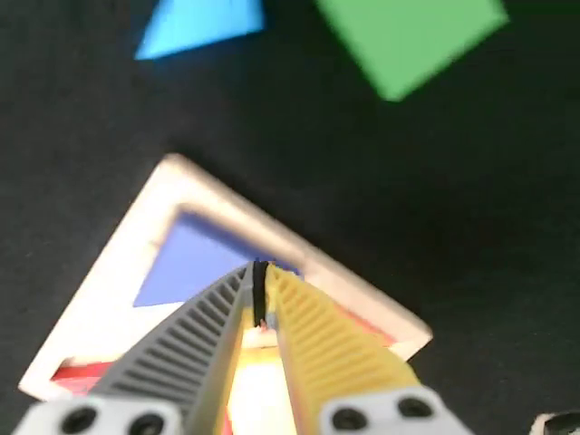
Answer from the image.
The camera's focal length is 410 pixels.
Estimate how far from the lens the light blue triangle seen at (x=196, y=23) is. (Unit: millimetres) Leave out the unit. 108
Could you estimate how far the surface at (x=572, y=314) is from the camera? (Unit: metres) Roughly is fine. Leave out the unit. 0.15
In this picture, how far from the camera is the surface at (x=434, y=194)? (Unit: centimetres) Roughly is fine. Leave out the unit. 13
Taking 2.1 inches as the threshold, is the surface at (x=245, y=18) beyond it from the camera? yes
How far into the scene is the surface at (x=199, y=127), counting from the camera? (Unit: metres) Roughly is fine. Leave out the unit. 0.13
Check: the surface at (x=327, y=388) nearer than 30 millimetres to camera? no
